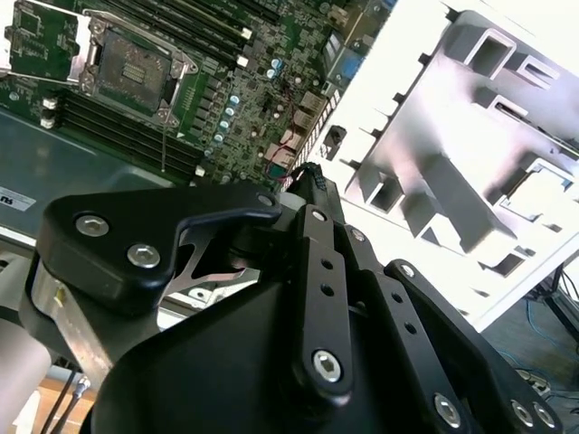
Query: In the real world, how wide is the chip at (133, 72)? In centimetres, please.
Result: 5.8 centimetres
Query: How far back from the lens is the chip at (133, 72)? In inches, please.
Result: 12.6 inches
